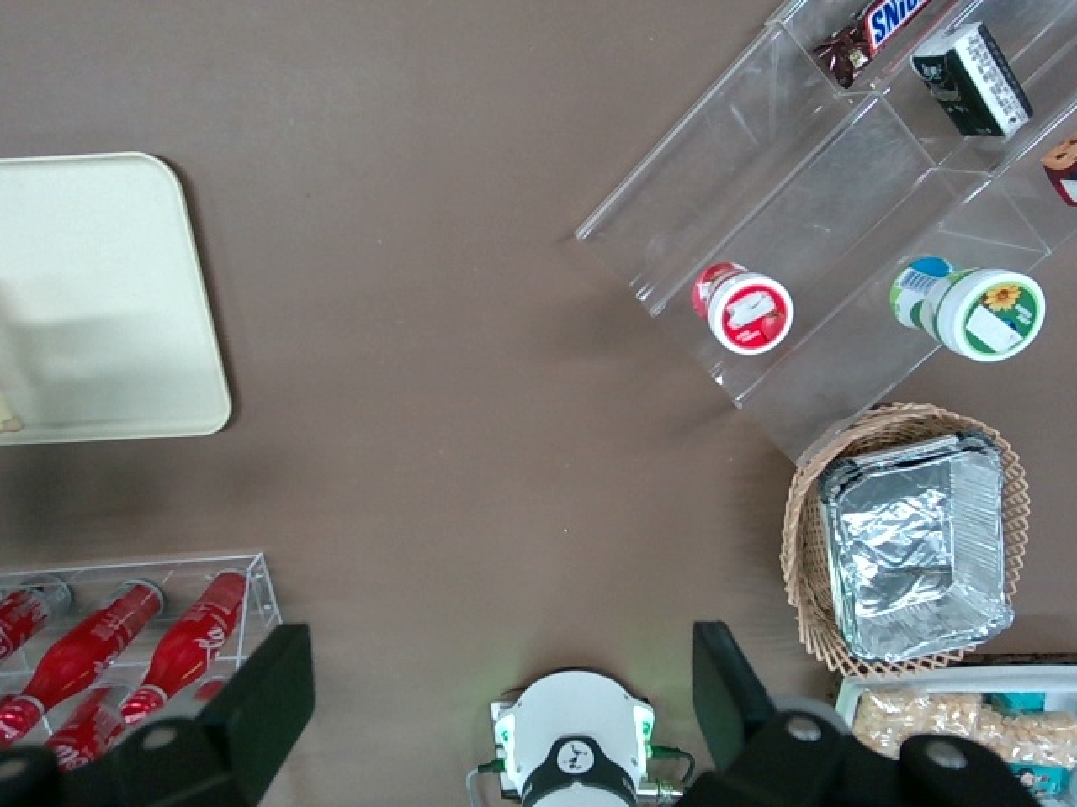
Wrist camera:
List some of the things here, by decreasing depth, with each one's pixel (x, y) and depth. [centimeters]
brown wicker basket: [803, 555], 65.4 cm
clear plastic organizer: [808, 182], 57.2 cm
clear plastic bin: [773, 111], 55.4 cm
white red-lidded container: [749, 313], 42.9 cm

